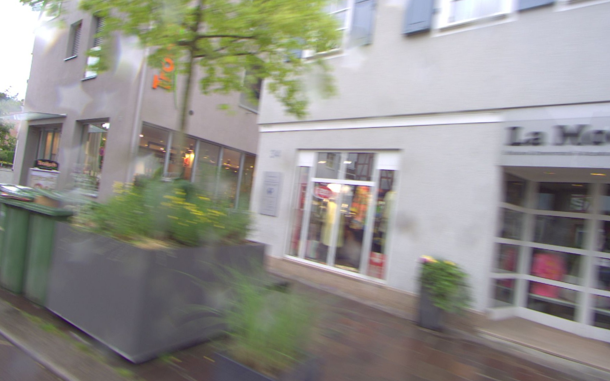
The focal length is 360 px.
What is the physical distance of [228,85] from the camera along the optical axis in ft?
11.3

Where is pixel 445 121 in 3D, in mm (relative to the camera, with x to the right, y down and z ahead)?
(2138, -998, 5450)

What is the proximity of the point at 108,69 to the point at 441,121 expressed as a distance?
4485 mm

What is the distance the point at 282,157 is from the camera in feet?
24.9

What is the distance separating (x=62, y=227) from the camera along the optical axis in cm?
342

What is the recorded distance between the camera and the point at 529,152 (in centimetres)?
464

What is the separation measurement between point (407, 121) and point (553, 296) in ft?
11.6

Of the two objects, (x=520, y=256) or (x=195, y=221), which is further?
(x=520, y=256)

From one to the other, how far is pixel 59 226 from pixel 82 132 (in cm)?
1117

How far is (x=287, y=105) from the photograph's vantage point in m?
4.56

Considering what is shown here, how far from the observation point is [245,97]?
518cm

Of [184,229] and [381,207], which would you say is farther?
[381,207]

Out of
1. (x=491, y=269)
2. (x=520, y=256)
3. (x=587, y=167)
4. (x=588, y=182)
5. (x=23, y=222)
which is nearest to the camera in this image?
(x=23, y=222)

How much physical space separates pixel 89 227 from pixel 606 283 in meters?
7.14

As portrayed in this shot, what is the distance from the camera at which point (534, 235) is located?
5708 mm

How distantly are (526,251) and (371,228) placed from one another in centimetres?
249

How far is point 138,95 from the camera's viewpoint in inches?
419

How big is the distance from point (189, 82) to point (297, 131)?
385 centimetres

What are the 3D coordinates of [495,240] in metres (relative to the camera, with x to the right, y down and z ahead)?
(2.64, 0.67, 4.95)

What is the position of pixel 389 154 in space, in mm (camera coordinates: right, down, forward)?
(1419, -575, 6037)

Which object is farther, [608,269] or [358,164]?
[358,164]

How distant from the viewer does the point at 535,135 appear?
459 centimetres

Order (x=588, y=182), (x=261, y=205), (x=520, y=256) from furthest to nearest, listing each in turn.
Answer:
(x=261, y=205), (x=520, y=256), (x=588, y=182)
